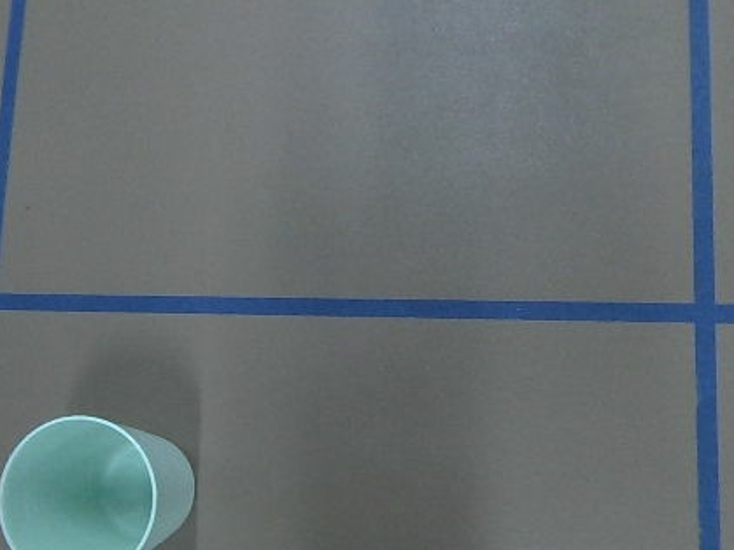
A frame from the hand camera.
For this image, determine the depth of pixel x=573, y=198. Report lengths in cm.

44.1 cm.

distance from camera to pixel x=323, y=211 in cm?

45.8 cm.

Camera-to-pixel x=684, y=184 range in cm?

43.5 cm.

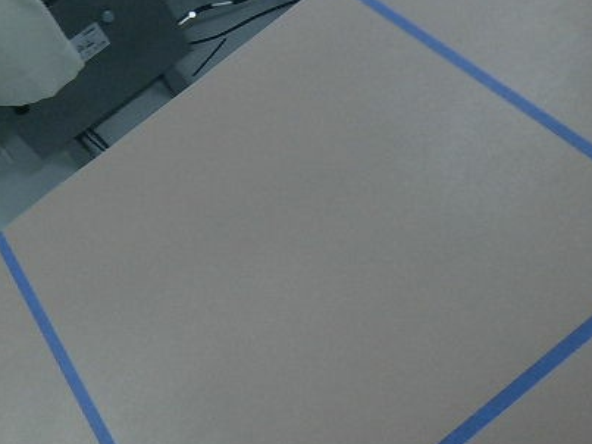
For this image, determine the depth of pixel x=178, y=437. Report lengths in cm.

47.0 cm.

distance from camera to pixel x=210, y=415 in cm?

47.1 cm.

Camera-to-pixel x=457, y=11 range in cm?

61.1 cm.

